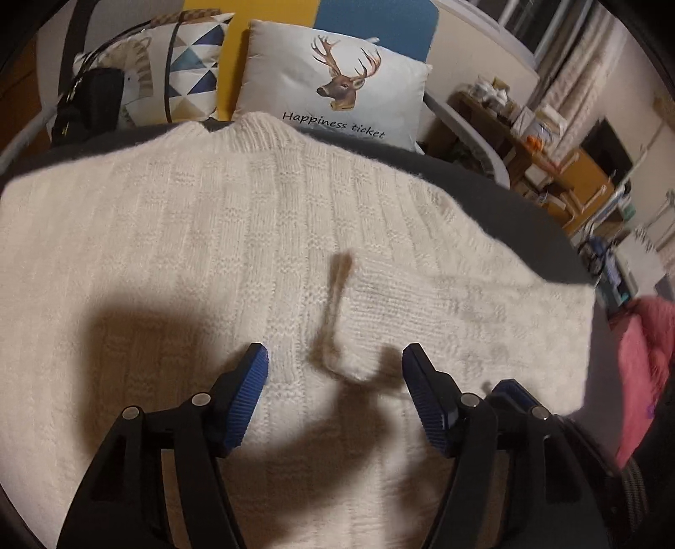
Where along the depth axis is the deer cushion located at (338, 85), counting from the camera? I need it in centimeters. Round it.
48 cm
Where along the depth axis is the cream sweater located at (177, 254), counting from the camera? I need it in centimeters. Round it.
13 cm
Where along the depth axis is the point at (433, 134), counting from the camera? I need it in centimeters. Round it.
108 cm
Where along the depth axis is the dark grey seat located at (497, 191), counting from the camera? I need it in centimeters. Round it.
32 cm
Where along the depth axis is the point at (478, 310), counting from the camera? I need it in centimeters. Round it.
16 cm
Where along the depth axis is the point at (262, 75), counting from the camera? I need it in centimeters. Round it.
44 cm
